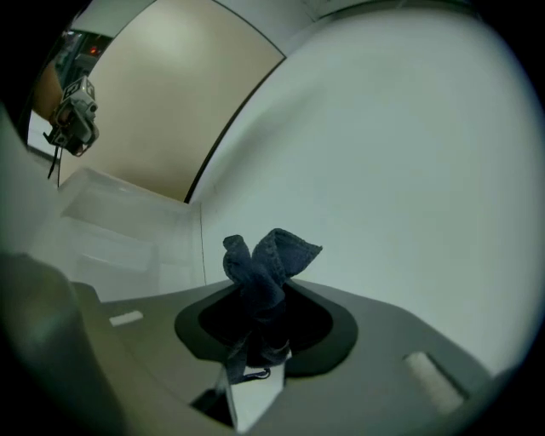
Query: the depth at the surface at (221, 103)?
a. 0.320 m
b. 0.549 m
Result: b
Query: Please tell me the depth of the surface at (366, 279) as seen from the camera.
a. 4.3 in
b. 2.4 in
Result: a
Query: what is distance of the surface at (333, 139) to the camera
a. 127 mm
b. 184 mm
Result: b
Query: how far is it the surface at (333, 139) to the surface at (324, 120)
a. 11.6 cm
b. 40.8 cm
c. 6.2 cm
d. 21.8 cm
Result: c
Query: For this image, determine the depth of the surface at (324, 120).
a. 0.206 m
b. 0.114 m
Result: a
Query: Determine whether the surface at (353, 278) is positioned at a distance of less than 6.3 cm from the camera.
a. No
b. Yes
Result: a
